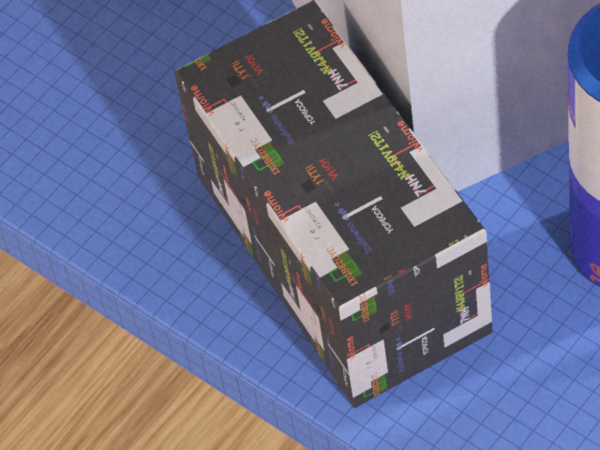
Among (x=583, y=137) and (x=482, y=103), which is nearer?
(x=583, y=137)

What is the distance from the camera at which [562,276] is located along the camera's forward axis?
103.2 cm

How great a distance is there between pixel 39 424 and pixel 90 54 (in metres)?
0.96

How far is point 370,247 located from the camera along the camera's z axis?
95.8 centimetres

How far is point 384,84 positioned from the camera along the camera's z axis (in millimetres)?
1023

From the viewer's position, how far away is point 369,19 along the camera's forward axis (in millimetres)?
999

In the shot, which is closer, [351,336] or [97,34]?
[351,336]

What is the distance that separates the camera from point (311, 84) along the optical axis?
1001mm

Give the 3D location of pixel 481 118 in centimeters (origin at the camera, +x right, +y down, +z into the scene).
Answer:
(7.1, -4.2, 102.5)

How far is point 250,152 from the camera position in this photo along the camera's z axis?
98.6cm

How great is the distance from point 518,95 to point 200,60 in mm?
126

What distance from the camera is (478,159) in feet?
3.44

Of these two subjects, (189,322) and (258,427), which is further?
(258,427)

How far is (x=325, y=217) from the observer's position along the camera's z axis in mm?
967

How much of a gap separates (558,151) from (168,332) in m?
0.18

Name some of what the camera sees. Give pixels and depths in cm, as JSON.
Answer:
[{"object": "box", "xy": [337, 202], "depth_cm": 97.0}]

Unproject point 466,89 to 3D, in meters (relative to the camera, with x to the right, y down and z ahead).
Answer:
(0.064, -0.052, 1.005)
